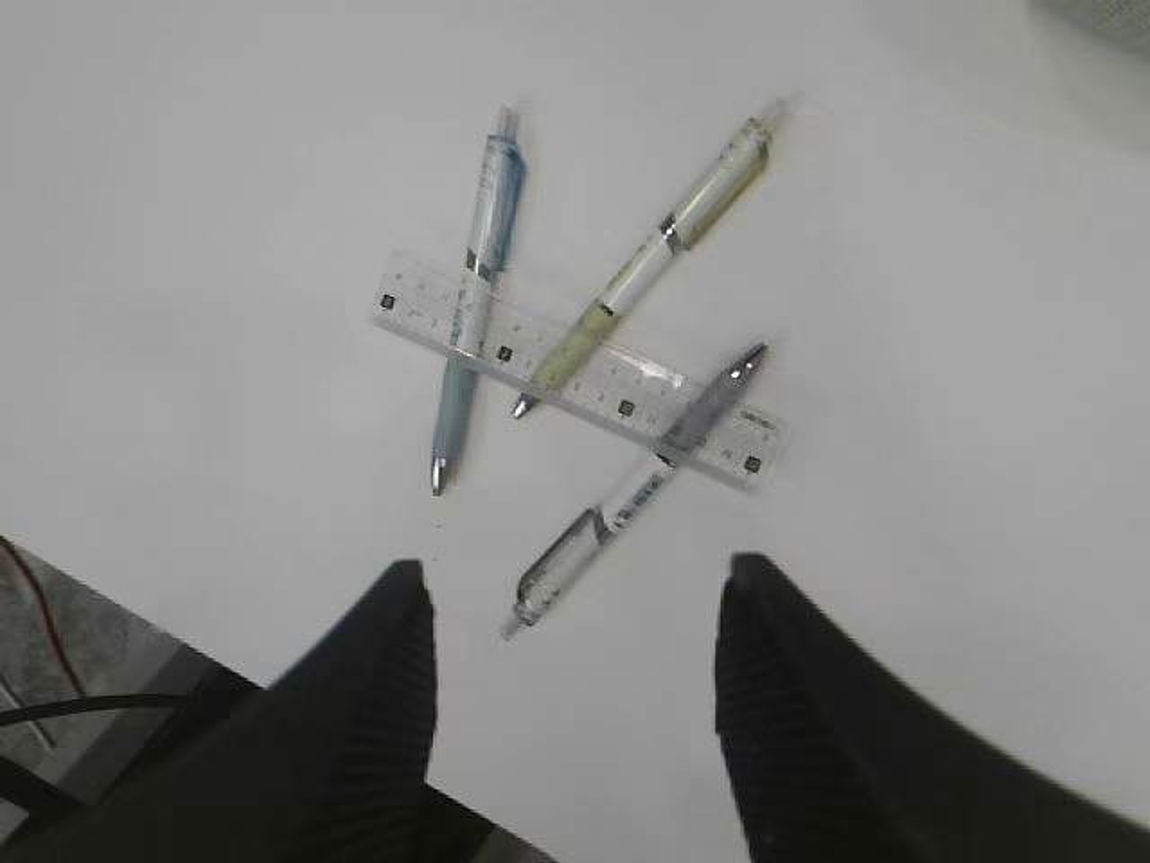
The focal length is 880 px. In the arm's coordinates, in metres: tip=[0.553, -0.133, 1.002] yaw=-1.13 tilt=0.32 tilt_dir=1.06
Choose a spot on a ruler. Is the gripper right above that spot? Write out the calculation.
Ruler: pixel (579, 369)
Going straight down, the gripper lands at: (666, 369)
Offset right in the image ≈ -0.032 m
Offset up in the image ≈ 0.000 m
Image right, in the arm's axes = (cos(yaw), sin(yaw)) = (cos(-1.13), sin(-1.13)) = (0.427, -0.904)
Image up, in the arm's axes = (-sin(yaw), cos(yaw)) = (0.904, 0.427)
Move = offset right · image right + offset up · image up = -0.032 · (0.427, -0.904) + 0.000 · (0.904, 0.427) = (-0.014, 0.029) m
Target = tip + move = (0.553, -0.133) + (-0.014, 0.029) = (0.539, -0.104) m
Distance to move = √((-0.014)² + 0.029²) = 0.032 m
Lined up (within 0.02 m)? 0.032 ≥ 0.02, so no
